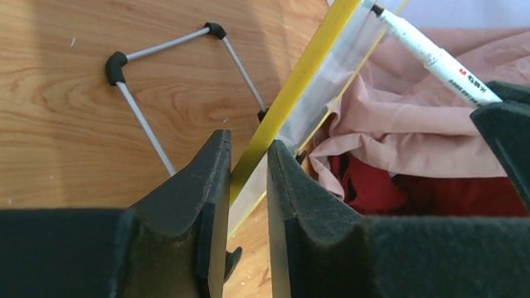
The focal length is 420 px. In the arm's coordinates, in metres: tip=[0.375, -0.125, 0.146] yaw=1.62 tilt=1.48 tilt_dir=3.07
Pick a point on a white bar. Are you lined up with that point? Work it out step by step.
White bar: pixel (120, 85)
Spot straight below the gripper: (35, 200)
Error right in the image ≈ 0.031 m
Error up in the image ≈ 0.087 m
Image right, in the arm's axes = (cos(yaw), sin(yaw)) = (cos(1.62), sin(1.62)) = (-0.049, 0.999)
Image up, in the arm's axes = (-sin(yaw), cos(yaw)) = (-0.999, -0.049)
Move = error right × image right + error up × image up = 0.031 × (-0.049, 0.999) + 0.087 × (-0.999, -0.049) = (-0.088, 0.027) m
Target = tip + move = (0.375, -0.125) + (-0.088, 0.027) = (0.287, -0.098) m
Distance to move = √((-0.088)² + 0.027²) = 0.092 m
Lined up (within 0.02 m)? 0.092 ≥ 0.02, so no
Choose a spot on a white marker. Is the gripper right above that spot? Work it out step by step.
White marker: pixel (442, 64)
Spot straight below the gripper: (35, 200)
Error right in the image ≈ 0.041 m
Error up in the image ≈ 0.035 m
Image right, in the arm's axes = (cos(yaw), sin(yaw)) = (cos(1.62), sin(1.62)) = (-0.049, 0.999)
Image up, in the arm's axes = (-sin(yaw), cos(yaw)) = (-0.999, -0.049)
Move = error right × image right + error up × image up = 0.041 × (-0.049, 0.999) + 0.035 × (-0.999, -0.049) = (-0.037, 0.039) m
Target = tip + move = (0.375, -0.125) + (-0.037, 0.039) = (0.338, -0.086) m
Distance to move = √((-0.037)² + 0.039²) = 0.054 m
Lined up (within 0.02 m)? 0.054 ≥ 0.02, so no
